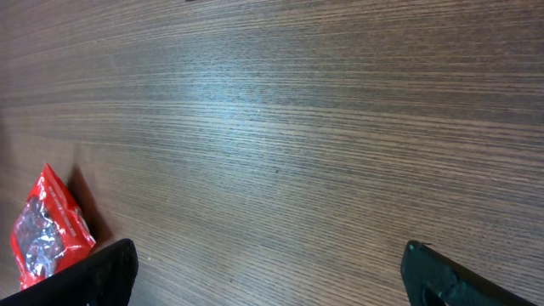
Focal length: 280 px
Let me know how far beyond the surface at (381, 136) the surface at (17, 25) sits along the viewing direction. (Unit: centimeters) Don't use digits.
twenty-one centimetres

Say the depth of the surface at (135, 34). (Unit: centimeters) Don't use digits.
twenty-six centimetres

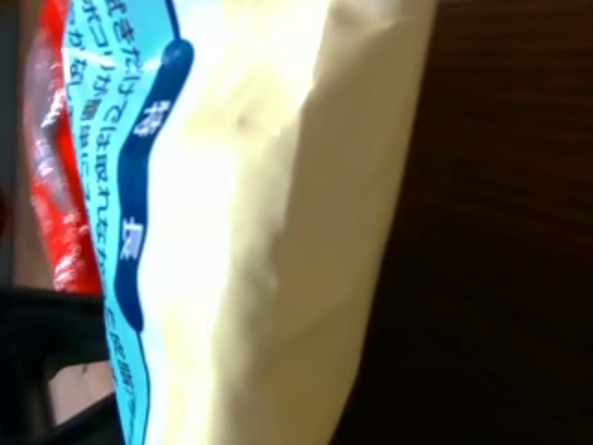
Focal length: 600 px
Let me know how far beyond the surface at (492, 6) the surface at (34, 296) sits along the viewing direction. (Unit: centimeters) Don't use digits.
six centimetres

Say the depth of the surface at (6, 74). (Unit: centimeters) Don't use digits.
fifty-two centimetres

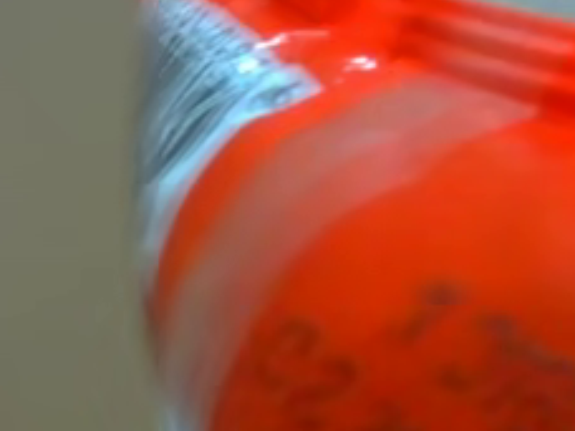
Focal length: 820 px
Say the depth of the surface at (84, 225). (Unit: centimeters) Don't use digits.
thirty-nine centimetres

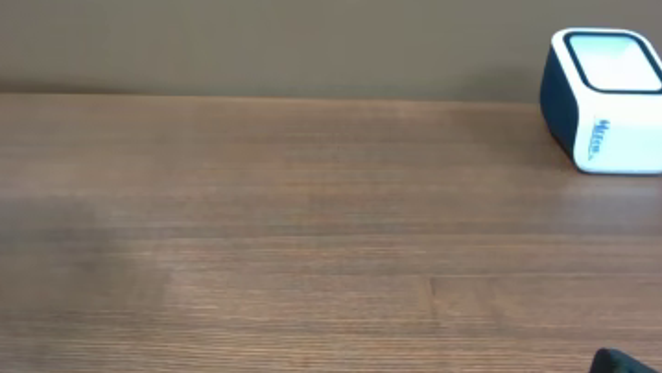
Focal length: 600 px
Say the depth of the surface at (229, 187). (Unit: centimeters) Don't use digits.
forty-six centimetres

